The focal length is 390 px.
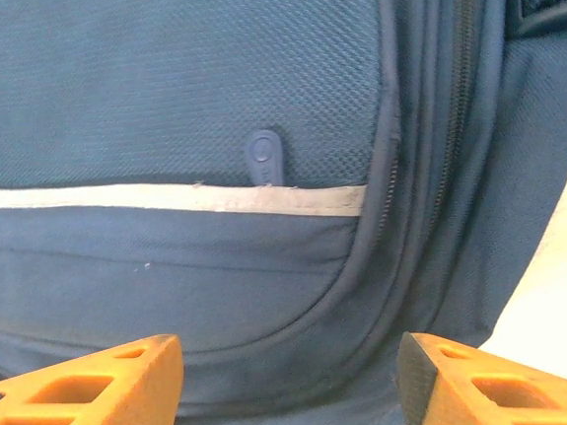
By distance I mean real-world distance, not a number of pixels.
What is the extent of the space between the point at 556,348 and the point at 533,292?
2.2 cm

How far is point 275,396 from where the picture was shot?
149 mm

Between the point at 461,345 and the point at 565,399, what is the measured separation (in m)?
0.022

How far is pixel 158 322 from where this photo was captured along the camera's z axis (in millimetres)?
148

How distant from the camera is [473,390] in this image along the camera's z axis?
6.5 cm

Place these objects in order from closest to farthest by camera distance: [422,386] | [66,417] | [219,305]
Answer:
[66,417] < [422,386] < [219,305]

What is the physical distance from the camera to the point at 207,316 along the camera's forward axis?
142 mm

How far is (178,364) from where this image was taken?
93mm

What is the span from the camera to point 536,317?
0.152m

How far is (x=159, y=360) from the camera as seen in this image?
8.0 centimetres

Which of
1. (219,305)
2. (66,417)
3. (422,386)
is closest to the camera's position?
(66,417)

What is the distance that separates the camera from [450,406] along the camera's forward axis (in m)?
0.067

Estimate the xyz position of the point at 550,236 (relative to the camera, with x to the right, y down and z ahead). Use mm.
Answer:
(108, 10, 154)

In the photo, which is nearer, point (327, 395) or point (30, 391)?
point (30, 391)

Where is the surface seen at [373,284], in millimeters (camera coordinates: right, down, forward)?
(31, 25, 134)

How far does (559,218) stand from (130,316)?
17.5 cm

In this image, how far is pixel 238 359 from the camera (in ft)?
0.464

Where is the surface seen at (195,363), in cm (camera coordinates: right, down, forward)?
(-3.3, 5.7, 14.6)

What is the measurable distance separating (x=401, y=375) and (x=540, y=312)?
94 millimetres

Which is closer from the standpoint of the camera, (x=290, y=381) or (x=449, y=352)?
(x=449, y=352)

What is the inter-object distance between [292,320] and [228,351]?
27 mm

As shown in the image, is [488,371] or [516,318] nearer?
[488,371]

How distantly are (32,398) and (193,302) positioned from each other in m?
0.079
